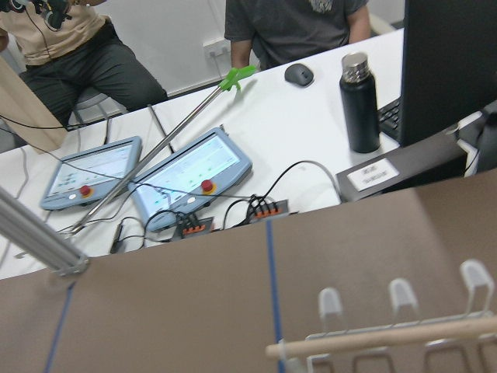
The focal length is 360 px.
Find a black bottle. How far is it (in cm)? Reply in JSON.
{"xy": [358, 87], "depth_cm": 68.7}
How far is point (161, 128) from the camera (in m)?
1.11
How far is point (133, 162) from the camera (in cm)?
102.4
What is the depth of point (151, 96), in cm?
144.7
